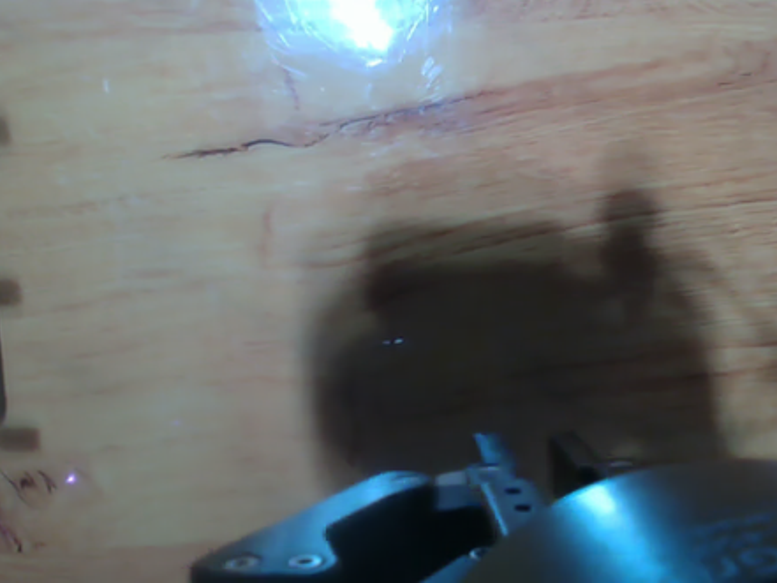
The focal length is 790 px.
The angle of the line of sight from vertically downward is 14°.
